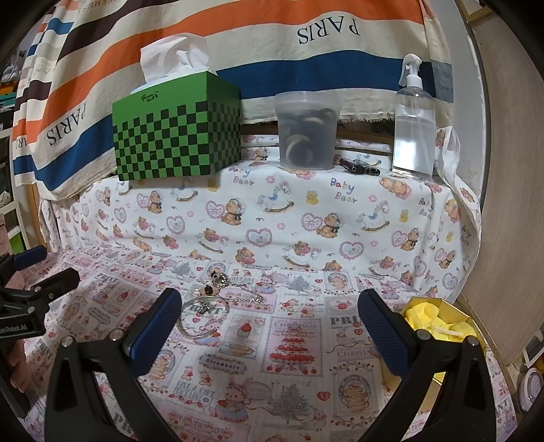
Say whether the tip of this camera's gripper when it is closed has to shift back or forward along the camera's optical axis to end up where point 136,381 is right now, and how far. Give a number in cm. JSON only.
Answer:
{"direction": "back", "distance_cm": 8.8}

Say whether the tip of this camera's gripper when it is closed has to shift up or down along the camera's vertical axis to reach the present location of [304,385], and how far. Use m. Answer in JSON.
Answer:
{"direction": "down", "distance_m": 0.093}

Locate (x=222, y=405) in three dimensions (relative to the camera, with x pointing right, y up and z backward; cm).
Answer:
(-3.8, -13.8, -11.7)

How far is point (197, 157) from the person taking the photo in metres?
0.231

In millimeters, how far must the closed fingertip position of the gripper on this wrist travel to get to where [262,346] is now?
89

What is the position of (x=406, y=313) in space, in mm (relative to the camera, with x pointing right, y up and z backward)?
(141, -88, -171)

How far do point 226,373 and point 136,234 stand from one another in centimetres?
29.1

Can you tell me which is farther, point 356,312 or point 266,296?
point 266,296

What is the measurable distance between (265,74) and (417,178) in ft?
0.945

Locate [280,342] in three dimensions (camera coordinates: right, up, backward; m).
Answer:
(0.010, -0.110, -0.181)

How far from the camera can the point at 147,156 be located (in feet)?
0.781

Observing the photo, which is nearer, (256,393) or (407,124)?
(256,393)

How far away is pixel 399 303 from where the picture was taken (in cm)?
22.5

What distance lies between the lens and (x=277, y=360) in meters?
0.161

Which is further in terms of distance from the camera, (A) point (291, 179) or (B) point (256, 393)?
(A) point (291, 179)

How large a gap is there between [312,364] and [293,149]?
0.808 feet

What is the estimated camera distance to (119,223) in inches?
12.53

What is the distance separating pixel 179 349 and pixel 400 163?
1.232 feet

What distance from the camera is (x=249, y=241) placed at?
11.48 inches

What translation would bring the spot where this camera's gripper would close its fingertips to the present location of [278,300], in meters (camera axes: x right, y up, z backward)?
(0.008, -0.049, -0.112)

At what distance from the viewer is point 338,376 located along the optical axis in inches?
5.50

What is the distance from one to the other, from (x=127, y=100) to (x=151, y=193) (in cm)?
15.3

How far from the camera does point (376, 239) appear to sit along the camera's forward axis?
25.7 centimetres

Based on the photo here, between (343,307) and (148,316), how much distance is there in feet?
0.685

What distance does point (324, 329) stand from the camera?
19.2 centimetres
